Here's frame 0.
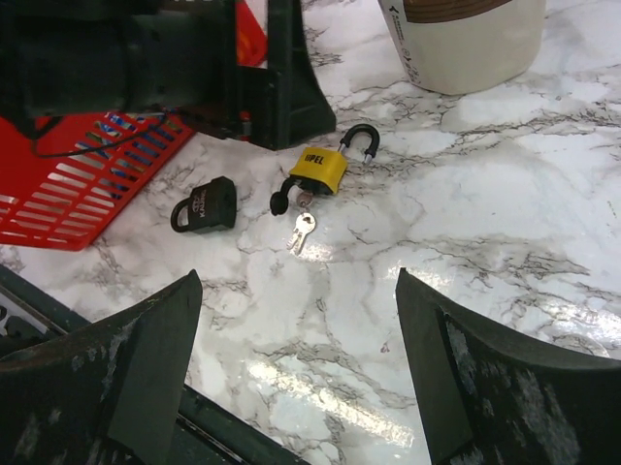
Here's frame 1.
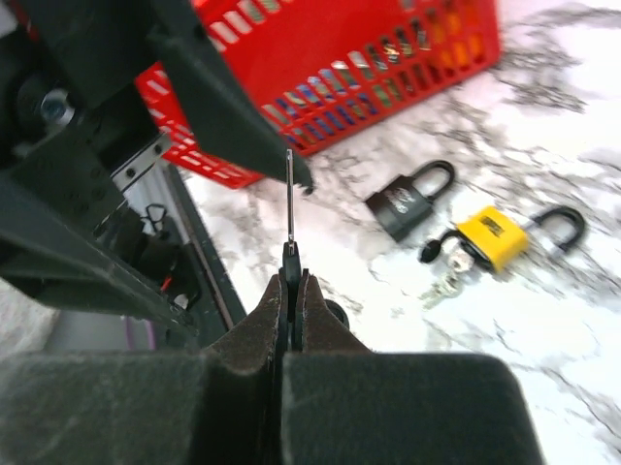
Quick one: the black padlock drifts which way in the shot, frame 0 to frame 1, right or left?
right
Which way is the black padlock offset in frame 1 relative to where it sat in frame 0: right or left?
right
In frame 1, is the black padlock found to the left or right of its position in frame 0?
right
